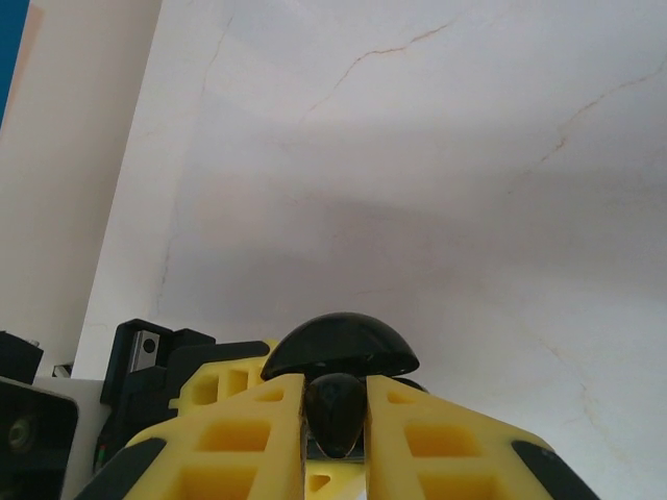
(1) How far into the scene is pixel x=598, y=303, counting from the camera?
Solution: 17.4 cm.
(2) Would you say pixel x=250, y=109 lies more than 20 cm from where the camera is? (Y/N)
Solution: Y
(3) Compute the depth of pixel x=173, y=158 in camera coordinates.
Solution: Depth: 46.0 cm.
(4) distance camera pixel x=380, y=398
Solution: The camera is 7.8 cm from pixel x=380, y=398.
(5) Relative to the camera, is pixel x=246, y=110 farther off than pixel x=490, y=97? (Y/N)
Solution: Y
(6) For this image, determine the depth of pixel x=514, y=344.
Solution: That's 19.3 cm.
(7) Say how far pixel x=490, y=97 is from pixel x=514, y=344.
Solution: Estimated: 13.0 cm.
